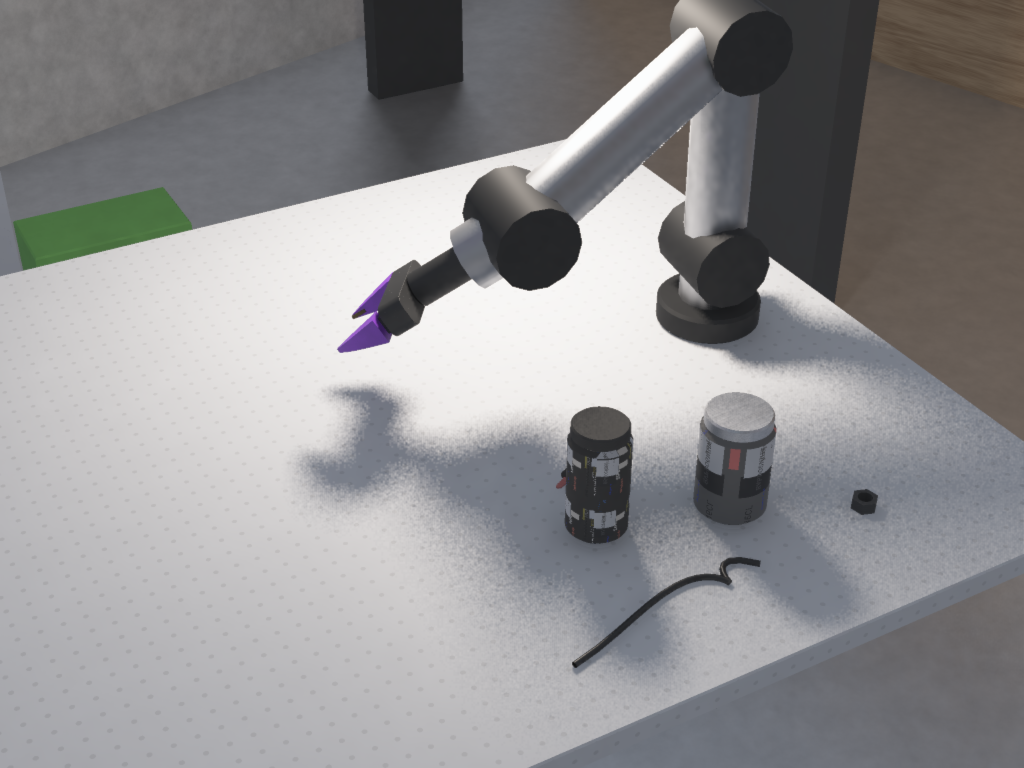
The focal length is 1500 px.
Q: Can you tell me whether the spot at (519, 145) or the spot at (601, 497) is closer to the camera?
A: the spot at (601, 497)
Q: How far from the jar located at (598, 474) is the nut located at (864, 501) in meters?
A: 0.32m
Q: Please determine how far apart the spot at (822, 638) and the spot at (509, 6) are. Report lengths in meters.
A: 4.23m
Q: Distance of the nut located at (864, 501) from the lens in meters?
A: 1.62m
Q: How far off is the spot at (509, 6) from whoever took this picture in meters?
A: 5.36m
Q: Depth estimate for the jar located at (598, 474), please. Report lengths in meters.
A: 1.51m
